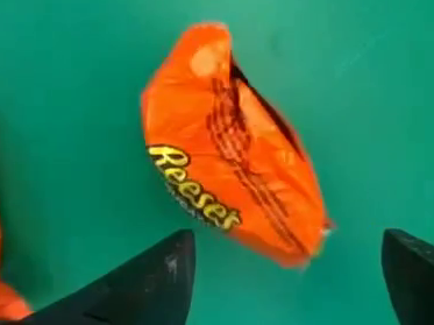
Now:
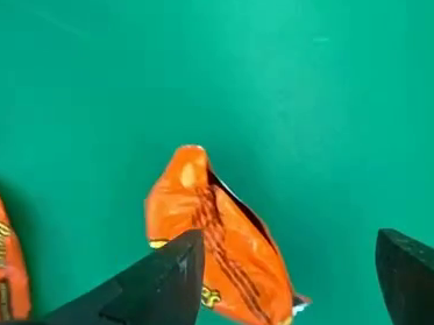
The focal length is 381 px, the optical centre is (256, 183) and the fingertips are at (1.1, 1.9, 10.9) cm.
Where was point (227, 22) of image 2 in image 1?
out of view
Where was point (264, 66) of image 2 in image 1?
out of view
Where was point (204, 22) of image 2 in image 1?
out of view
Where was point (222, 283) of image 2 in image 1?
[244, 201]
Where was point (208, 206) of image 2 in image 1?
[229, 106]
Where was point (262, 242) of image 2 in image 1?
[293, 155]
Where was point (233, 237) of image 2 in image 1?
[258, 145]
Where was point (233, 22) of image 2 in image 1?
out of view
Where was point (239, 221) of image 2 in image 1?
[266, 128]
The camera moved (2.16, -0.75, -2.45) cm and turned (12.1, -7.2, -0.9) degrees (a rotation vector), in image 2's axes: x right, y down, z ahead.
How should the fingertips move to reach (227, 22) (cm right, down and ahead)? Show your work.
Match in image 1: out of view, so can't triangulate
Depth ≈ 14.3 cm
Right of the camera = (x − centre x) × depth ÷ focal length = (227 − 256) × 14.3 ÷ 381 = -1.1 cm
Down from the camera = (y − centre y) × depth ÷ focal length = (22 − 183) × 14.3 ÷ 381 = -6.0 cm
Offset = (right, down, depth) − fingertips = (-1.1, -6.0, 14.3) − (1.1, 1.9, 10.9) = (-2.2, -7.9, 3.4) cm
If I closed now, would that point be between the fingertips? no
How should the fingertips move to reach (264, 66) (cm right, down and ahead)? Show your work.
Match in image 1: out of view, so can't triangulate
Depth ≈ 14.5 cm
Right of the camera = (x − centre x) × depth ÷ focal length = (264 − 256) × 14.5 ÷ 381 = 0.3 cm
Down from the camera = (y − centre y) × depth ÷ focal length = (66 − 183) × 14.5 ÷ 381 = -4.5 cm
Offset = (right, down, depth) − fingertips = (0.3, -4.5, 14.5) − (1.1, 1.9, 10.9) = (-0.8, -6.4, 3.6) cm
If I closed now, would that point be between the fingertips? no
